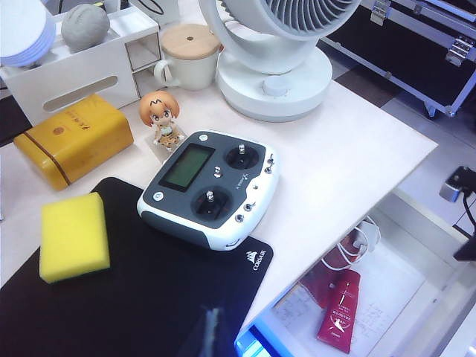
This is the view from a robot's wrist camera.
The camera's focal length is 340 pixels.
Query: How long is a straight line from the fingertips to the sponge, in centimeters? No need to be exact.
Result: About 37 centimetres.
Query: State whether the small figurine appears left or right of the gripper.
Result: Left.
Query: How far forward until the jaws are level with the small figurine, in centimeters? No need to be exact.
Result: About 40 centimetres.
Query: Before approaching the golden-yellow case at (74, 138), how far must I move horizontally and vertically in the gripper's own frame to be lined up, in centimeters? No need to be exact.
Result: Left by 23 centimetres / down by 10 centimetres.
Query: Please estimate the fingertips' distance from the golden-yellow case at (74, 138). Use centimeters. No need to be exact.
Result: About 45 centimetres.
